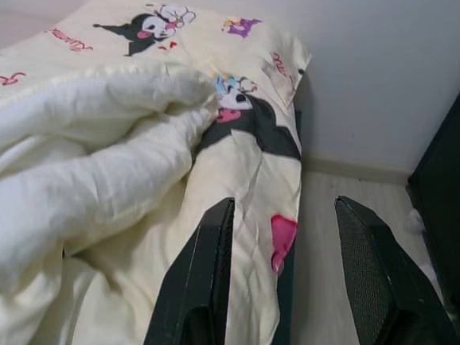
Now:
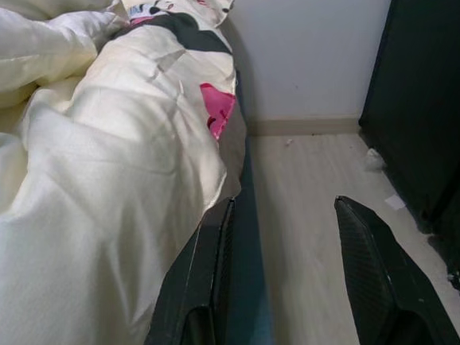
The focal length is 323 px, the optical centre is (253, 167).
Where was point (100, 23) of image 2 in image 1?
[197, 127]
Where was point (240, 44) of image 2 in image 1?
[308, 89]
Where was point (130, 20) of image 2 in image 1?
[219, 109]
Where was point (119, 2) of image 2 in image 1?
[213, 99]
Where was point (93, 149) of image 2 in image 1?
hidden
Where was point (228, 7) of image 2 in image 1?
[304, 68]
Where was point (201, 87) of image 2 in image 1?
[272, 220]
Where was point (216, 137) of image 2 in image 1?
[276, 270]
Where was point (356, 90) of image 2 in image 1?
[412, 149]
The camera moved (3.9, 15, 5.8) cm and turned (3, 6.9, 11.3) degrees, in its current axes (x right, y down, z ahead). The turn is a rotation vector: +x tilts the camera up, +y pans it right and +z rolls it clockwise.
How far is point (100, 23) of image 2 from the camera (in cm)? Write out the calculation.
Same point in image 1: (197, 127)
Lens distortion: small
Corrected for the turn = (197, 127) rotated by (-3, -6.9, -11.3) degrees = (151, 159)
Shift in y = 159 - 23 = 136 px
Pixels from centre = 159 - 167 = -8 px
Depth = (focal length * move down - pixels from centre * move ahead) / shift = (323 * 15 - (-8) * 5.8) / 136 = (4845 - (-46.4)) / 136 = 4891.4 / 136 = 36.0 cm
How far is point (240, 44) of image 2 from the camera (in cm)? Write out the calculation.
Same point in image 1: (308, 89)
Lens distortion: small
Corrected for the turn = (308, 89) rotated by (-3, -6.9, -11.3) degrees = (254, 102)
Shift in y = 102 - 44 = 58 px
Pixels from centre = 102 - 167 = -65 px
Depth = (focal length * move down - pixels from centre * move ahead) / shift = (323 * 15 - (-65) * 5.8) / 58 = (4845 - (-377)) / 58 = 5222 / 58 = 90.0 cm
